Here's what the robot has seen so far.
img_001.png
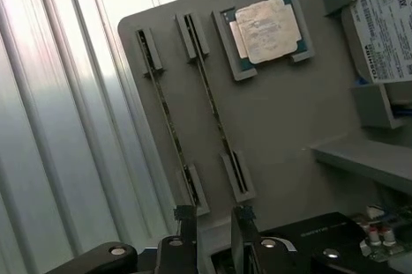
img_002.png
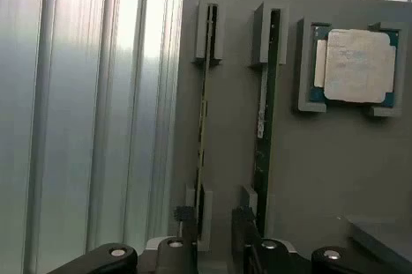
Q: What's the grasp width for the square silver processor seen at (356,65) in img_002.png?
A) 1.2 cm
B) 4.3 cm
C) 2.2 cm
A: B
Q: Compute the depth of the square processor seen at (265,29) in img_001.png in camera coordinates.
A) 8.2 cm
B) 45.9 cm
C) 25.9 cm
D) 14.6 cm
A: C
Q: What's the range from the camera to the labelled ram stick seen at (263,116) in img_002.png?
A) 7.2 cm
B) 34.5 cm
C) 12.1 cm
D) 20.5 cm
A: D
